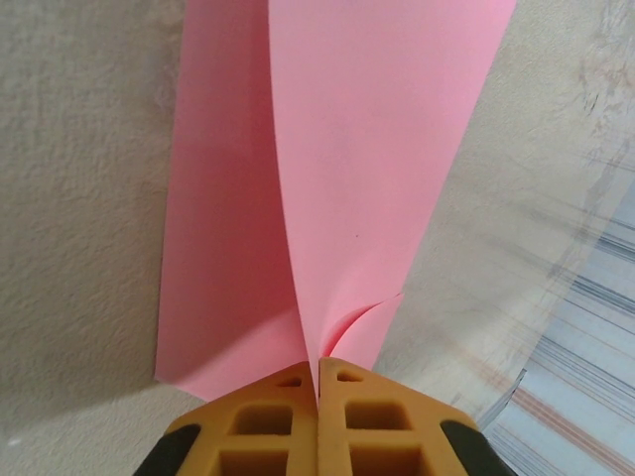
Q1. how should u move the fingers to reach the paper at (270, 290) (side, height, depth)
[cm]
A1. left 1.2; up 1.8; forward 1.1

